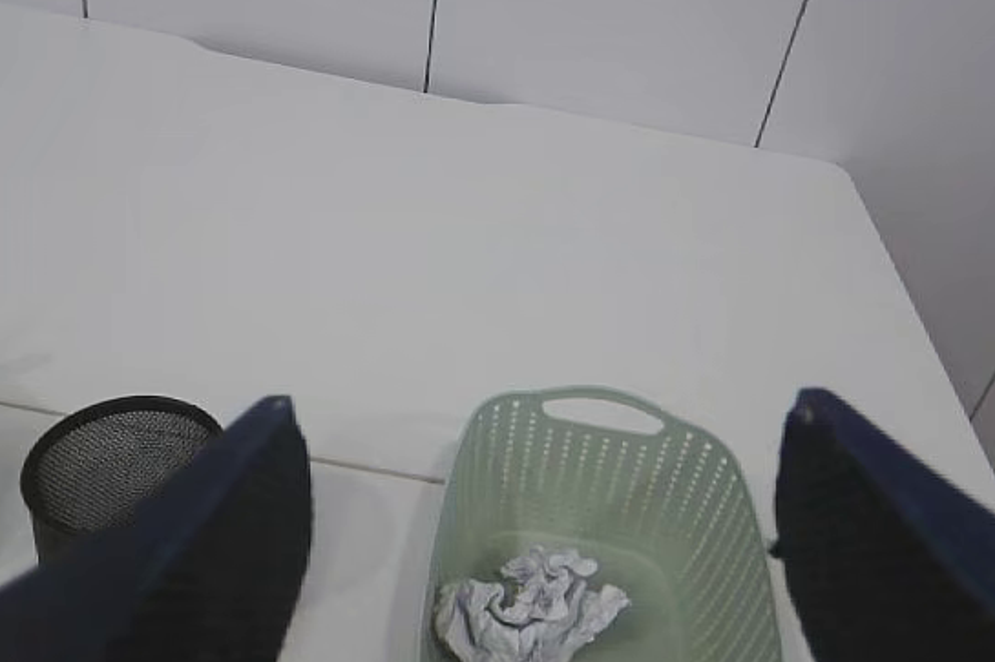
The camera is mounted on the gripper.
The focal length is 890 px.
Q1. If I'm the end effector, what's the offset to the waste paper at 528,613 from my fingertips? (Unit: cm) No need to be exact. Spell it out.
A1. zero centimetres to the left / twenty-seven centimetres down / twenty-two centimetres forward

